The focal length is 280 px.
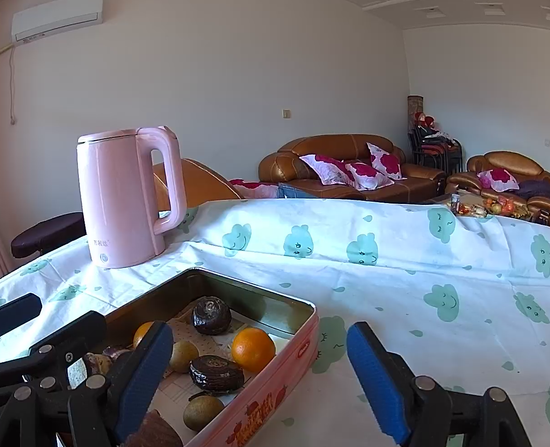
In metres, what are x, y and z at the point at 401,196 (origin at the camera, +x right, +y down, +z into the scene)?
(1.168, -0.268, 2.389)

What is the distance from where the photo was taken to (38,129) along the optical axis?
1474mm

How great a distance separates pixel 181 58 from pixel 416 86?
11.794 ft

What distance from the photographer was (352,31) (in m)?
2.958

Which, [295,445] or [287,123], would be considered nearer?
[295,445]

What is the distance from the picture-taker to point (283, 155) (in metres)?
2.499

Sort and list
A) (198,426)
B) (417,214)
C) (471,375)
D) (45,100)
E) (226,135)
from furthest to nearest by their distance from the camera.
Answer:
(226,135)
(45,100)
(417,214)
(471,375)
(198,426)

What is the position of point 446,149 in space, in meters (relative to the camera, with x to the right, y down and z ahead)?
(2.268, -1.030, 3.104)

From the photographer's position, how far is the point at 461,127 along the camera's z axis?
10.637ft

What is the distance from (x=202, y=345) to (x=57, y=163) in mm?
2208

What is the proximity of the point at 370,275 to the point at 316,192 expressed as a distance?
1670 mm

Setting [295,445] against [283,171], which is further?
[283,171]

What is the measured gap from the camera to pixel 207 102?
2.226 metres

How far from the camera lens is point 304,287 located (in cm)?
31.3

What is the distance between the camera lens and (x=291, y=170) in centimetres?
239.1

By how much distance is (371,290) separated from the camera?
0.294 meters

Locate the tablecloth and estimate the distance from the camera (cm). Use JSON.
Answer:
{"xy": [436, 346], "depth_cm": 20.0}

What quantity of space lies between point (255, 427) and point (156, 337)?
105 millimetres
